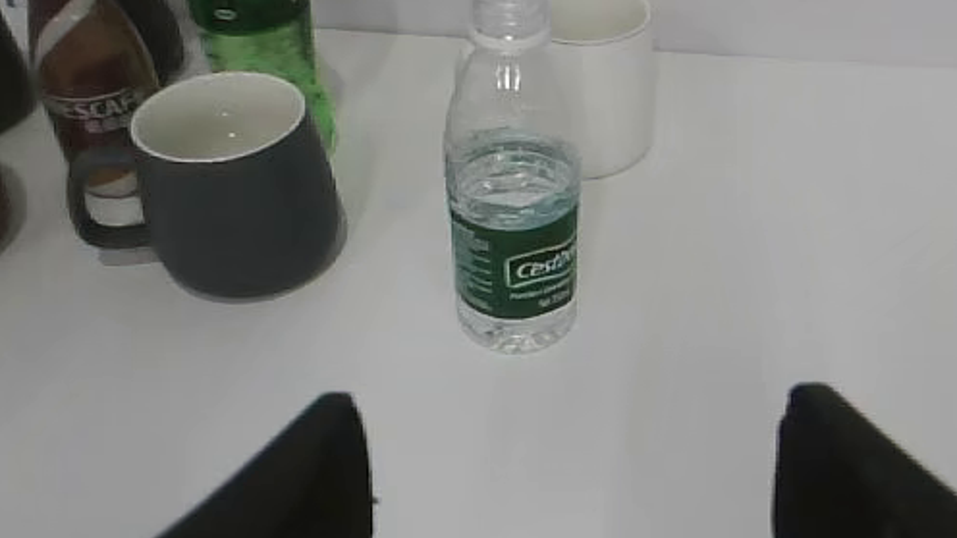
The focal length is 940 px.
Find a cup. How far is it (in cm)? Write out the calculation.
Position in the image: (228, 161)
Opposite edges: (80, 234), (325, 157)
Size in pixels = sqrt((325 - 80)^2 + (234 - 157)^2) = 257 px
True size: about 12.1 cm
Distance = focal length * true size / size in pixels = 940 * 12.1 / 257 = 44.3 cm
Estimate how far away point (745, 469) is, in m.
0.39
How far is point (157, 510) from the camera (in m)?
0.37
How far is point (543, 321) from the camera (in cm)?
42.2
